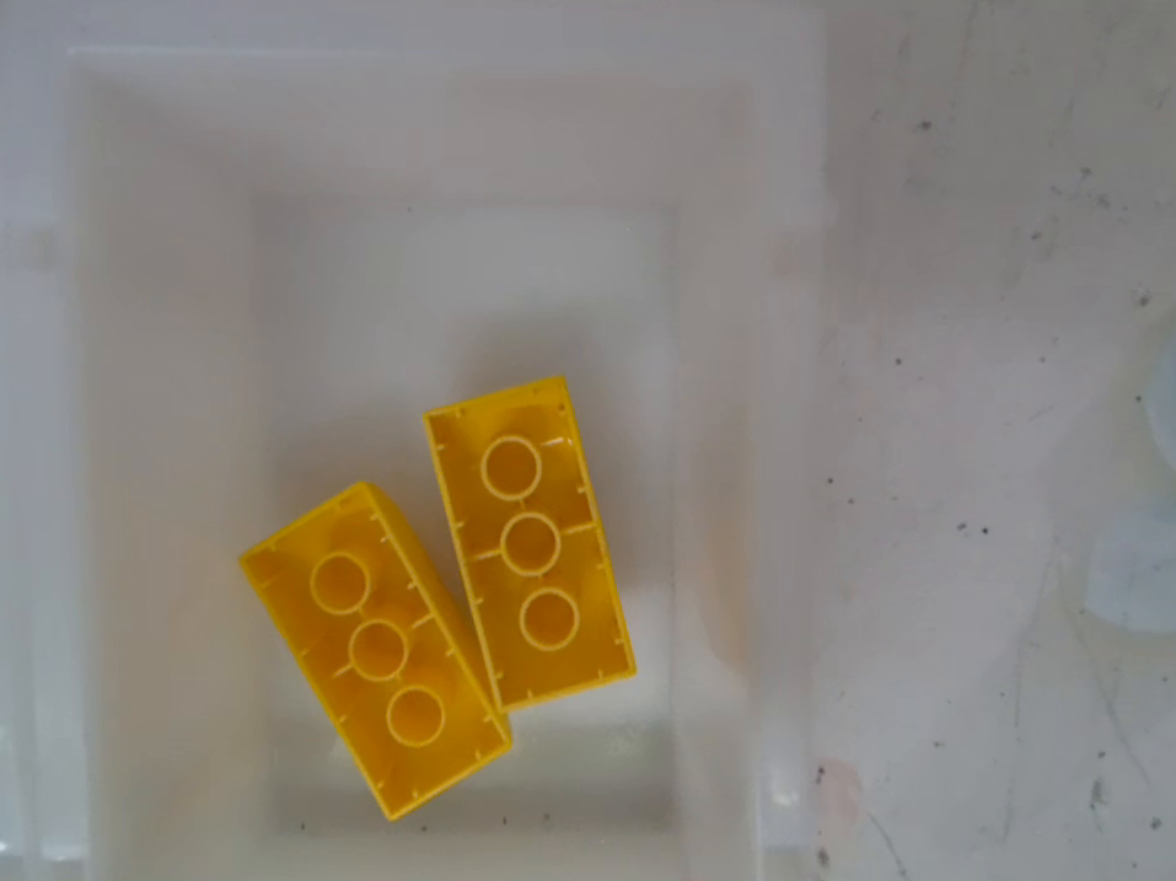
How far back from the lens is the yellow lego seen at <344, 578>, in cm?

17.9cm

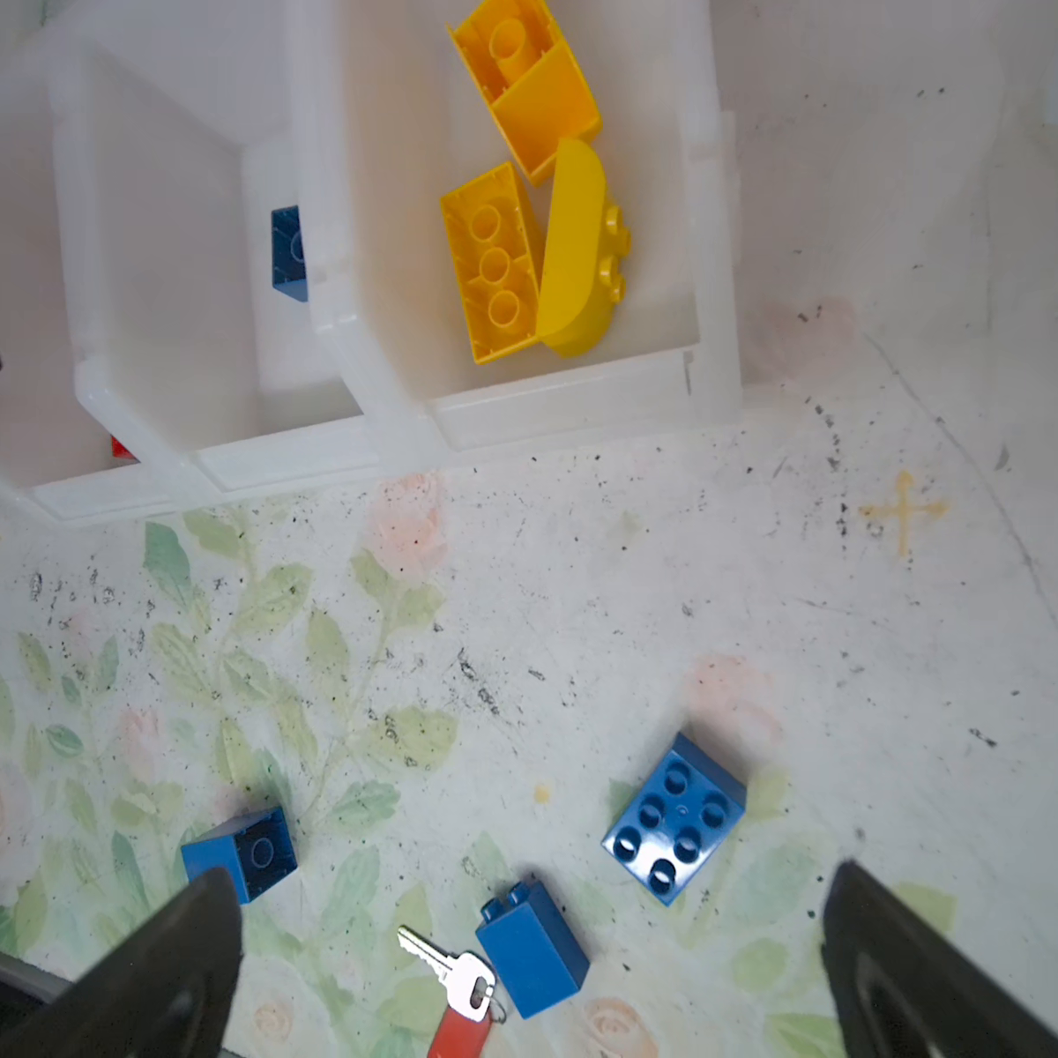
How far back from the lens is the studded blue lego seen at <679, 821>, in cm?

21.7cm

